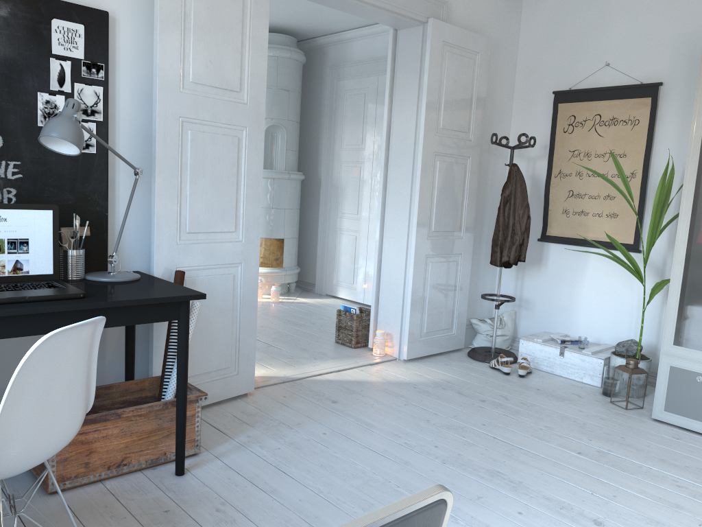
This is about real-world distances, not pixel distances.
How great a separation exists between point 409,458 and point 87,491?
1.35m

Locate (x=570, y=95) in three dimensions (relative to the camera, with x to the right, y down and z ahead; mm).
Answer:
(1619, -1317, 4479)

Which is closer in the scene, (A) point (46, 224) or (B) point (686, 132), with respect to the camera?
(A) point (46, 224)

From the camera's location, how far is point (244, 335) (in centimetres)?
337

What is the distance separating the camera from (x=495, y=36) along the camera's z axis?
4615mm

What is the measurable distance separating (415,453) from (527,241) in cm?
210

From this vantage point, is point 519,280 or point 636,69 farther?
point 519,280

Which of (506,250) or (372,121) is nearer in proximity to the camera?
(506,250)

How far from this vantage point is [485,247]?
4919 mm

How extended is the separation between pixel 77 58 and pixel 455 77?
2548 mm

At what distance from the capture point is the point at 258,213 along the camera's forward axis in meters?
3.33

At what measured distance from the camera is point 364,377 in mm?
3948

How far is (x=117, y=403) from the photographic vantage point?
271cm

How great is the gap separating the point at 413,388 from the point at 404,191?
1.38 metres

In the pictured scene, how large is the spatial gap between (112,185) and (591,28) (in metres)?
3.51

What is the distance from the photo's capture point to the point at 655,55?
4066 millimetres

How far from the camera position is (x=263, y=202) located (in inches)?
251

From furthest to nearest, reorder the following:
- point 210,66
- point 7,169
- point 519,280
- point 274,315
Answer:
point 274,315
point 519,280
point 210,66
point 7,169

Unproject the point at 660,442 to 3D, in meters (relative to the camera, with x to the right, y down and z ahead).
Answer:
(1.61, 0.87, 3.15)

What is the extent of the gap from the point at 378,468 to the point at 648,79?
3213 millimetres

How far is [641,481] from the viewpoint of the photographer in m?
2.69

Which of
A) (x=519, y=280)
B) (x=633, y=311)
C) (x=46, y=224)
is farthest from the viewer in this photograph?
(x=519, y=280)

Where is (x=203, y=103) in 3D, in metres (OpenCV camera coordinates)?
(-0.72, -0.83, 2.96)
